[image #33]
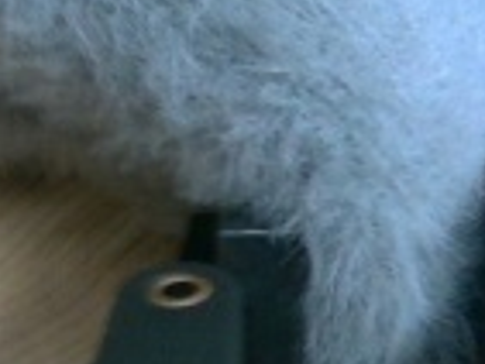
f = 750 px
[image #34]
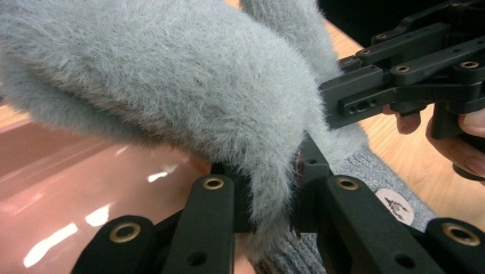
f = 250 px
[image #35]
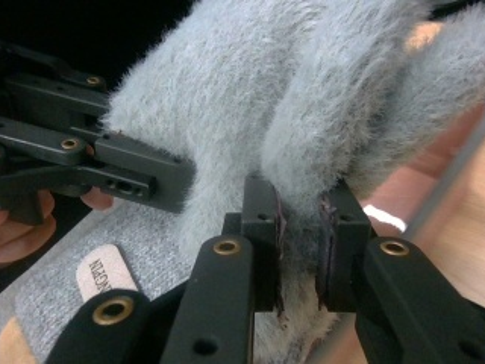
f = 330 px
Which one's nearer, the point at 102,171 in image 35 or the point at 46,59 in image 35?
Going with the point at 102,171 in image 35.
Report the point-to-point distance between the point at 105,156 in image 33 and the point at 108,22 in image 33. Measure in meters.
approx 0.017 m
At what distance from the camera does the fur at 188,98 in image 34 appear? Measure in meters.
Maybe 0.078 m.
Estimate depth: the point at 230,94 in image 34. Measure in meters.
It's 0.078 m away.
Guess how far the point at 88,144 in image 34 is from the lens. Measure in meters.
0.247 m, roughly.
